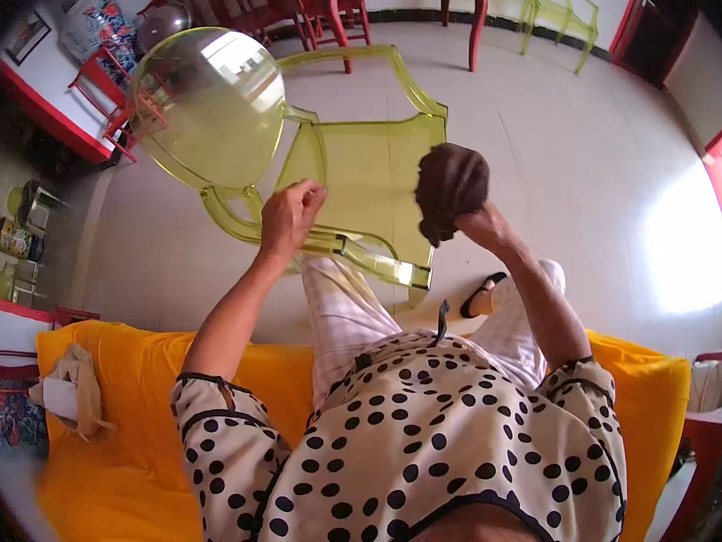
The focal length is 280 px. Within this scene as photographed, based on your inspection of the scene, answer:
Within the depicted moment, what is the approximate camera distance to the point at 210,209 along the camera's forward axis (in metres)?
0.457

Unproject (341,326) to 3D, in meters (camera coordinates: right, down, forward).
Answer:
(-0.038, 0.110, 0.544)

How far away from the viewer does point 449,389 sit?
0.275m

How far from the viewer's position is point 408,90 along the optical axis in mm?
594

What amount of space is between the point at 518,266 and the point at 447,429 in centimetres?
21.5

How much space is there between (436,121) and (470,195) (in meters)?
0.488

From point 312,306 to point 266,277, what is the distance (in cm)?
23.6

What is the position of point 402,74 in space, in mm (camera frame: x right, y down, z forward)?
(101, -495, 565)

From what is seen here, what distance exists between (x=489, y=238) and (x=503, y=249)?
0.075ft

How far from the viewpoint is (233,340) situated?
12.39 inches

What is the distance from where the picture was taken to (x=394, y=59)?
0.531 m

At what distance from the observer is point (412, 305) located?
3.308 feet

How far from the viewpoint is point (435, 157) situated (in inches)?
13.56

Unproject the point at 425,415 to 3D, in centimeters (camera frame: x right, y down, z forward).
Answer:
(6.1, 13.6, 23.1)

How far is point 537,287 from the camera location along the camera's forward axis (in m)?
0.296

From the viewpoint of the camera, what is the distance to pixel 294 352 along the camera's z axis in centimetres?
54.4

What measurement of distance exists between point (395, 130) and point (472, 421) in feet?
2.460
